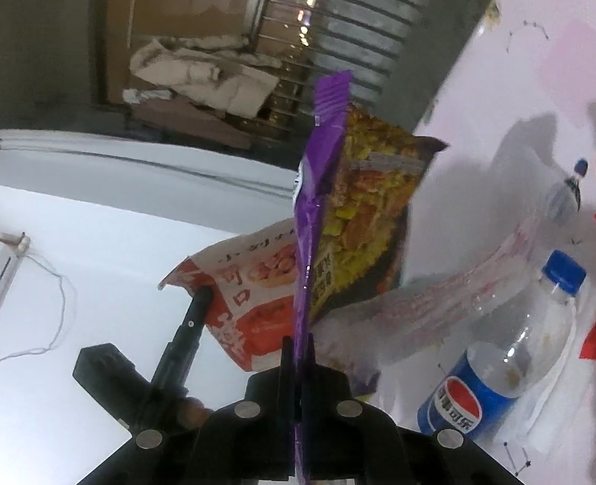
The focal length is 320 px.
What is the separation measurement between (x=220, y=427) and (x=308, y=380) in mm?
33

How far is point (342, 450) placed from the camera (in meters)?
0.067

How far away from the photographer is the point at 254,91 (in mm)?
1661

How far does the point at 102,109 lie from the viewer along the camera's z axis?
7.170 ft

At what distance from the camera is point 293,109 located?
92.65 inches

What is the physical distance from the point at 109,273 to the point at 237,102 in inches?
45.29

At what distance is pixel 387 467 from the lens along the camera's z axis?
54 mm

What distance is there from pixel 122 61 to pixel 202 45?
0.757 metres

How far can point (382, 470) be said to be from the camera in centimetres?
5.4

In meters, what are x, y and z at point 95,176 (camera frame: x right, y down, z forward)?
(-0.960, -0.333, 1.292)

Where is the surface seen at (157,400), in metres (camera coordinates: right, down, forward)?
(-0.144, 0.157, 0.274)

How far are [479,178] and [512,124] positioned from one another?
68 mm

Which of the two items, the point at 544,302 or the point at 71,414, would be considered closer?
the point at 544,302

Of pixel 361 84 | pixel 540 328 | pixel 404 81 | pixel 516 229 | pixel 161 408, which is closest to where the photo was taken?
pixel 540 328

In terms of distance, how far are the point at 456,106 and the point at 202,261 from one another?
0.354m

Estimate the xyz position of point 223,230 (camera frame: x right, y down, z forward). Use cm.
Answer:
(-31.4, -5.4, 134.2)

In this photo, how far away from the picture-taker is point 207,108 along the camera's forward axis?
1.833 m

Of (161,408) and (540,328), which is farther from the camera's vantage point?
(161,408)

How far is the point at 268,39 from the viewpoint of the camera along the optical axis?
1.947 meters

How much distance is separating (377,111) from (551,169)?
2201 mm

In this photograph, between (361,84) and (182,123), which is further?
(361,84)

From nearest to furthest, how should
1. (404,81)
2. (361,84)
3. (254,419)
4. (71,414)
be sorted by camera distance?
(254,419) < (71,414) < (404,81) < (361,84)

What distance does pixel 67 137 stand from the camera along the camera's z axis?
1.284 m
